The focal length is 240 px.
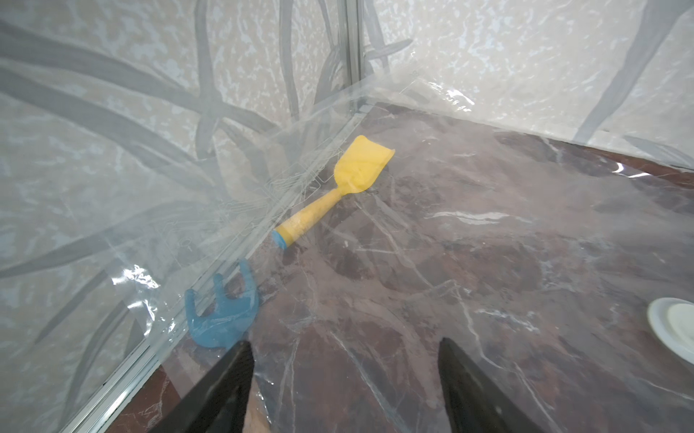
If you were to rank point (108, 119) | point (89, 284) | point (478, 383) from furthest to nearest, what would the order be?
point (89, 284)
point (108, 119)
point (478, 383)

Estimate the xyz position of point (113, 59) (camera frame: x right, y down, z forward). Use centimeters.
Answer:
(-19.4, -12.1, 20.2)

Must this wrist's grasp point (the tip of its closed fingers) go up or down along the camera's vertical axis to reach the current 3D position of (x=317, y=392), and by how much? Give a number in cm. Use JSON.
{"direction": "down", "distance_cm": 9.4}

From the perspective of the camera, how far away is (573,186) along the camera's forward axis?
309 millimetres

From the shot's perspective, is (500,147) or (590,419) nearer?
(590,419)

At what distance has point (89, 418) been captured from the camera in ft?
0.740

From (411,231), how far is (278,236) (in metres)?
0.157

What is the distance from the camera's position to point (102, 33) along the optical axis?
19.2 centimetres

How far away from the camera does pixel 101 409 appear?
0.228m

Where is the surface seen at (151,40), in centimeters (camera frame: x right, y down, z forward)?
(-17.5, -14.7, 21.8)

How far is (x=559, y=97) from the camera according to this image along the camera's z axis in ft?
1.163

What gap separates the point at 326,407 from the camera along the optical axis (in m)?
0.203

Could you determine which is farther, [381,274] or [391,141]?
[391,141]

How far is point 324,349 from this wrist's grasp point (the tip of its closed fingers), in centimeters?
15.1

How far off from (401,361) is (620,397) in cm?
16.8

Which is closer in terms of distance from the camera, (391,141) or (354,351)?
(354,351)

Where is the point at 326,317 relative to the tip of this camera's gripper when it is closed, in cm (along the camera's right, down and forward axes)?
(-2.0, 4.8, 15.0)

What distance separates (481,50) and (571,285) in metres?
0.323

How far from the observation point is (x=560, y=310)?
0.228 m

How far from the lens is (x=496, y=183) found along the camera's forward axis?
32.5 cm

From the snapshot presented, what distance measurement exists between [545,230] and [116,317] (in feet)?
1.598

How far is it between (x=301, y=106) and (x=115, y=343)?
1.244ft

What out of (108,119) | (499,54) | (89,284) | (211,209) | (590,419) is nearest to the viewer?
(590,419)

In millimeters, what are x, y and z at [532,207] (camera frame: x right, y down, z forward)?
(228, -8, 298)

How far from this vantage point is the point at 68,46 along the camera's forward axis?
180 millimetres

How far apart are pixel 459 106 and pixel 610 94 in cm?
18.8

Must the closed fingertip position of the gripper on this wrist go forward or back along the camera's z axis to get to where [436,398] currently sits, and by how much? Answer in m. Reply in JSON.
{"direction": "forward", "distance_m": 0.104}
